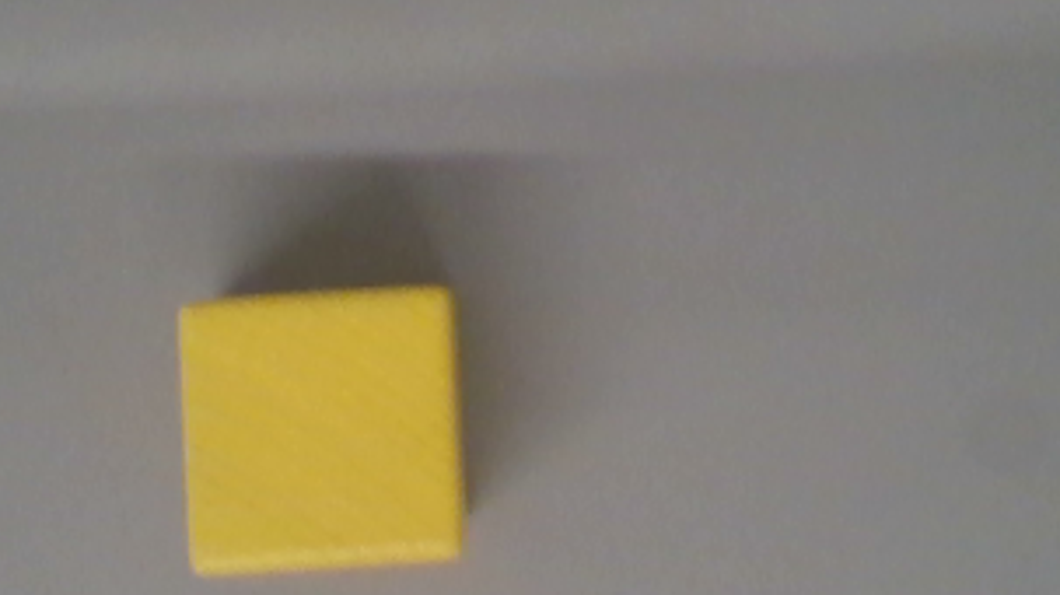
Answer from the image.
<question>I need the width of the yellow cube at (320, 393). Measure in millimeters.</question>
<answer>43 mm</answer>
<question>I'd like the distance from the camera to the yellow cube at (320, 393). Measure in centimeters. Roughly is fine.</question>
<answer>34 cm</answer>
